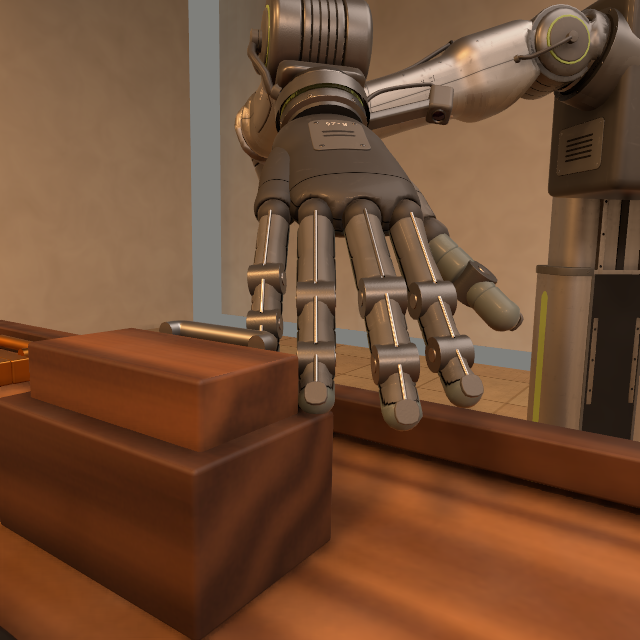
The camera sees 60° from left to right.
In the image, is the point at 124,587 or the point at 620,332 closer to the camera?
the point at 124,587

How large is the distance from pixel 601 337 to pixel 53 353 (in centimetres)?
106.1

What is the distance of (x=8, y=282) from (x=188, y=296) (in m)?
2.00

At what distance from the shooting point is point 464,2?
16.618ft

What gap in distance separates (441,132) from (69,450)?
5.57m

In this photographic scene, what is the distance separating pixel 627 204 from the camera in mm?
1048

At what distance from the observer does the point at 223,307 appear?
7221 mm

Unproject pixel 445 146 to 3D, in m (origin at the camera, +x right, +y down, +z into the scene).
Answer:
(1.195, -1.652, 5.311)

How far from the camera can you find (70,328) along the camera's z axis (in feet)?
17.10

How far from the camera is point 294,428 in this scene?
21.7 cm

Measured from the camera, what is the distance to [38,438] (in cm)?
22.6

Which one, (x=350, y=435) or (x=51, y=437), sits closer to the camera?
(x=51, y=437)

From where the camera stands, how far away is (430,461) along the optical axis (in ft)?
1.11

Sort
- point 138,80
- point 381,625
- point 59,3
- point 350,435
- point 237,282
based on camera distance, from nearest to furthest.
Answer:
point 381,625, point 350,435, point 59,3, point 138,80, point 237,282

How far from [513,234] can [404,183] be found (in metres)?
5.08

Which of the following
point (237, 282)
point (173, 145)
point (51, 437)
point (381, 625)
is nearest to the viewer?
point (381, 625)

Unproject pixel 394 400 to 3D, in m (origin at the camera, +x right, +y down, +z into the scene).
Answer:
(0.030, 0.033, 0.227)

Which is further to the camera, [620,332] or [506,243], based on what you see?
[506,243]

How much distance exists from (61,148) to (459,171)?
3635 millimetres

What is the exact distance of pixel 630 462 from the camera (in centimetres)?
27.1

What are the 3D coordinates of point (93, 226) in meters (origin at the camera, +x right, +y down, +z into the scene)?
(-2.155, -0.889, 5.307)

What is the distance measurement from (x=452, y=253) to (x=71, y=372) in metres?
0.21

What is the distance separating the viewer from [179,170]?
6.09 meters
